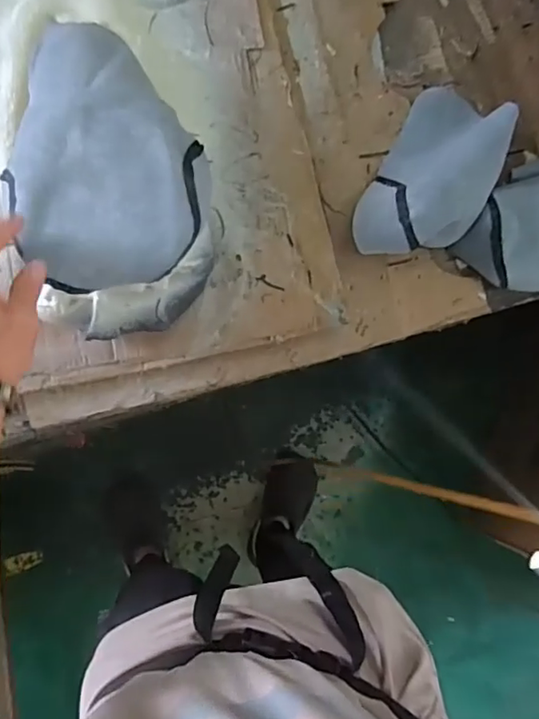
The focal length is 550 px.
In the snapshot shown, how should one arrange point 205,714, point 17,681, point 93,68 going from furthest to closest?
point 17,681, point 93,68, point 205,714

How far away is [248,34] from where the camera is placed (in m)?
0.697

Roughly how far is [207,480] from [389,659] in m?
0.961

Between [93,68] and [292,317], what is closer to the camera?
[93,68]

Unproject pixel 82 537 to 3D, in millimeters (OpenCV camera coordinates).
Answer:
(-468, 445, 1353)

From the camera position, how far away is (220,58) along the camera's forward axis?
2.267 ft

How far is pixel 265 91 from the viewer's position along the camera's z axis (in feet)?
2.293

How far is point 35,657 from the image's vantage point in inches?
49.42

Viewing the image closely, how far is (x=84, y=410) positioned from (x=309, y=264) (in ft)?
1.081

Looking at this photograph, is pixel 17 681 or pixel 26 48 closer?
pixel 26 48

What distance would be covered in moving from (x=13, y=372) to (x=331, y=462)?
44.50 inches

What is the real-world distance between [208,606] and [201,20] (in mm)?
678

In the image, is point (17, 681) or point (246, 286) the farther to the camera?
point (17, 681)

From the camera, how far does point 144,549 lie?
1.309m

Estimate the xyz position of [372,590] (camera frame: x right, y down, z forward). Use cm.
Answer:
(10.1, 22.7, 54.2)

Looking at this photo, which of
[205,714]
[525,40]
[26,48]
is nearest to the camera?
[205,714]

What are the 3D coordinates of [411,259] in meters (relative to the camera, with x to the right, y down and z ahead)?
(0.185, -0.130, 0.731)

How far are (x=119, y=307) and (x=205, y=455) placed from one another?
0.882 meters

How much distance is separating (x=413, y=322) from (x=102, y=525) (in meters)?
0.999

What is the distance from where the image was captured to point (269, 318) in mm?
668

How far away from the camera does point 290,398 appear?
1.437 meters

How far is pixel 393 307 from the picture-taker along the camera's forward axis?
712mm

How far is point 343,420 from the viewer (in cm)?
146.5
